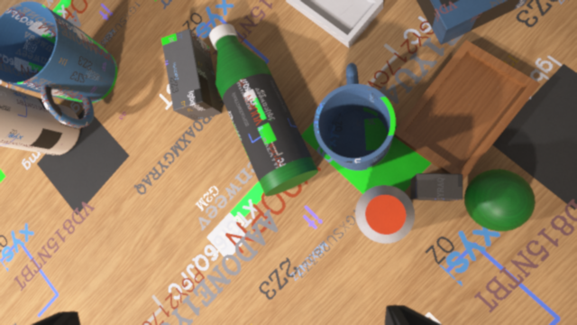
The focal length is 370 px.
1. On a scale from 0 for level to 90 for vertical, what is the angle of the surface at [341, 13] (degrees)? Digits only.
0
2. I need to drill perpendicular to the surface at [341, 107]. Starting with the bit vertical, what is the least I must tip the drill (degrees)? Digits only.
89
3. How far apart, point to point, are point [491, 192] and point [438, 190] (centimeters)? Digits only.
5
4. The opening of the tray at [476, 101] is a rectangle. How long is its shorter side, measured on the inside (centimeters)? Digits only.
7
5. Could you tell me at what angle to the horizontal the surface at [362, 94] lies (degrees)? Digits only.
90
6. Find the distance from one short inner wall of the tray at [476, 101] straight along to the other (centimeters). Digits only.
10
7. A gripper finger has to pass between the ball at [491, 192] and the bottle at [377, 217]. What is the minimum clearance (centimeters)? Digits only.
5
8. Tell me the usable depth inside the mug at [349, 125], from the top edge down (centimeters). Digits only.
8
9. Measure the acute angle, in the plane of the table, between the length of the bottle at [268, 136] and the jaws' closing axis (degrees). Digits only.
65
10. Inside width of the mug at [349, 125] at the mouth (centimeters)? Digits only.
6
